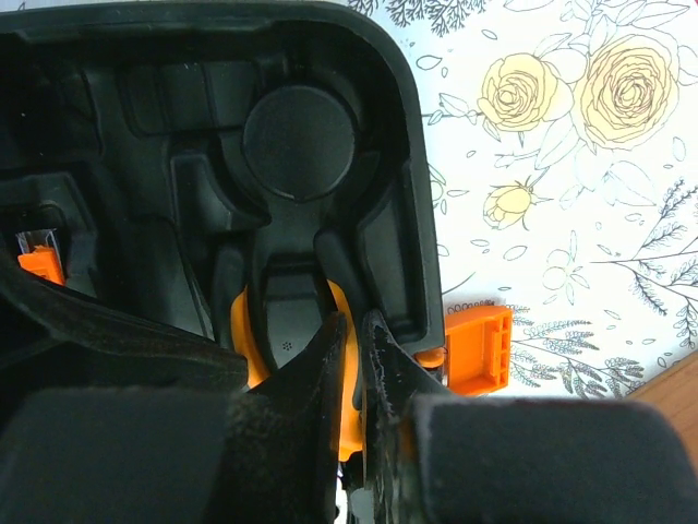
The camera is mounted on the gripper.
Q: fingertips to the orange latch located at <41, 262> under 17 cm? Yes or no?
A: yes
